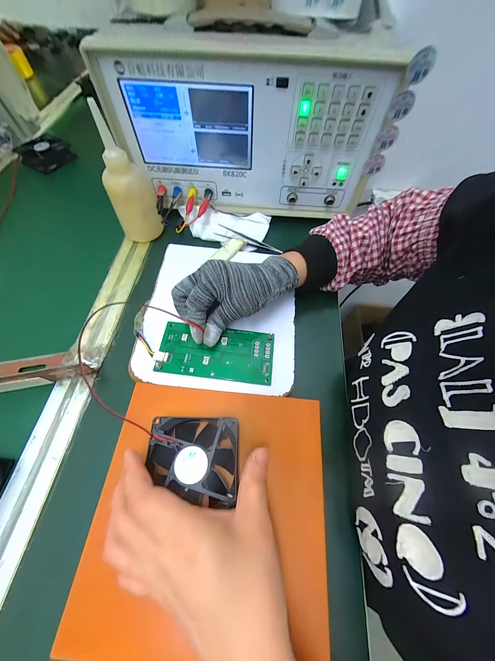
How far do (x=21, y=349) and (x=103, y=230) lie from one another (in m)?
0.274

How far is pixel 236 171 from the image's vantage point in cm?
35.3

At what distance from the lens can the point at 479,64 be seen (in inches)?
12.93

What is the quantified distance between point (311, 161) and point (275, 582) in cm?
43.6

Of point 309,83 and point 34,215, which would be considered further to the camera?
point 34,215

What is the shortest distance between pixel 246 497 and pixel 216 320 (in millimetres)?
169

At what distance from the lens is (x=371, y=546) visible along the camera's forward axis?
183mm

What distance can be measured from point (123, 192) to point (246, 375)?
0.299 m

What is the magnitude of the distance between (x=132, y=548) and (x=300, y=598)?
5.63 inches

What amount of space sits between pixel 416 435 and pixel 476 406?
4.2cm

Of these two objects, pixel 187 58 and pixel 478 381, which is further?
pixel 187 58

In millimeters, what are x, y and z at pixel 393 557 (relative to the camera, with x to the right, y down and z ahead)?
(100, 155, 165)

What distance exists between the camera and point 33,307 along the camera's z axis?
45.8 centimetres

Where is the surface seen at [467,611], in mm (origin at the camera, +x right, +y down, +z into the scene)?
(120, 153, 131)

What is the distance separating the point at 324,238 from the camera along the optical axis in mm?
305

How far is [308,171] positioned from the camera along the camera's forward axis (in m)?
0.344

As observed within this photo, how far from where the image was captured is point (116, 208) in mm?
347

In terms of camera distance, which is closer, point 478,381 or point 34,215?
point 478,381

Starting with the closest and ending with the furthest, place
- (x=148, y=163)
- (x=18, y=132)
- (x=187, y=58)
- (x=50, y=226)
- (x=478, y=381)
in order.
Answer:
(x=478, y=381) → (x=187, y=58) → (x=148, y=163) → (x=50, y=226) → (x=18, y=132)

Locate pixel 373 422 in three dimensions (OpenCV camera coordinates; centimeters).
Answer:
(10.9, 8.0, 20.8)

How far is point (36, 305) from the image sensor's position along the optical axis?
1.504ft

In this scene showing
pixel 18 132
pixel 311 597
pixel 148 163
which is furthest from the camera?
pixel 18 132

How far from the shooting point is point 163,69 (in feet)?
0.869
